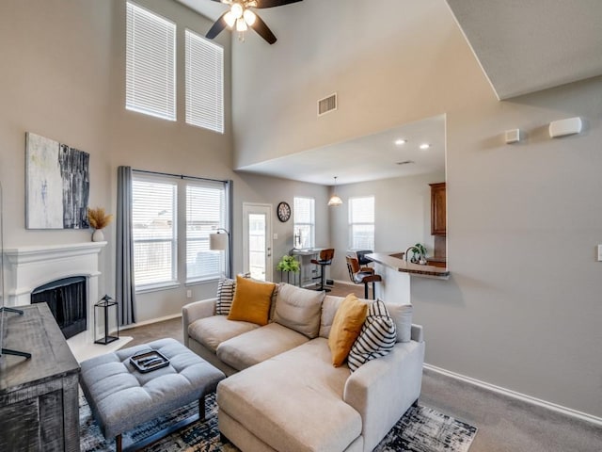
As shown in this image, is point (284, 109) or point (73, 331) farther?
point (284, 109)

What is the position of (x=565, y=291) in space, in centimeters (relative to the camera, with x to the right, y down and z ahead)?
(207, 51, 221)

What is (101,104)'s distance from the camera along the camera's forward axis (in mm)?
3896

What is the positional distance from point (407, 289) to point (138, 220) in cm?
398

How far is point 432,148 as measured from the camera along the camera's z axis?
3982 mm

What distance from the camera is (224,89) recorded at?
5414mm

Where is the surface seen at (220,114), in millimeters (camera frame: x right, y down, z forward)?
(-1531, -2122, 5375)

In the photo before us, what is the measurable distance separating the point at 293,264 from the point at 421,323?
3555 mm

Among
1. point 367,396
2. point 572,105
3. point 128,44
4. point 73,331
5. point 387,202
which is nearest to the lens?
point 367,396

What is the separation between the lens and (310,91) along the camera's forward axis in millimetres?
4020

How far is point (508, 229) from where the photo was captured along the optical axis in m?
2.44

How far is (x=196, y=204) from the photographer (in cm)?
504

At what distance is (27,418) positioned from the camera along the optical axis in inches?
34.7

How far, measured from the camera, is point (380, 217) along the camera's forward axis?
6586 millimetres

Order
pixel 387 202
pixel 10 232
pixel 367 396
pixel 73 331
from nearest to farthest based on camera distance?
pixel 367 396, pixel 10 232, pixel 73 331, pixel 387 202

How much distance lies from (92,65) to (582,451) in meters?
6.12

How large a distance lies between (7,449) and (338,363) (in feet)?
5.41

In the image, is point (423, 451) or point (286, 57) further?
point (286, 57)

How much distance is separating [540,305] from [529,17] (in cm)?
208

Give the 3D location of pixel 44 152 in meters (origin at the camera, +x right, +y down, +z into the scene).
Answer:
(-2.74, -0.79, 3.02)

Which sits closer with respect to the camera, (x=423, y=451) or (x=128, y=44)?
(x=423, y=451)

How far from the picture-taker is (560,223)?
2.22 m

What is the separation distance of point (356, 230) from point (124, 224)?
497 centimetres
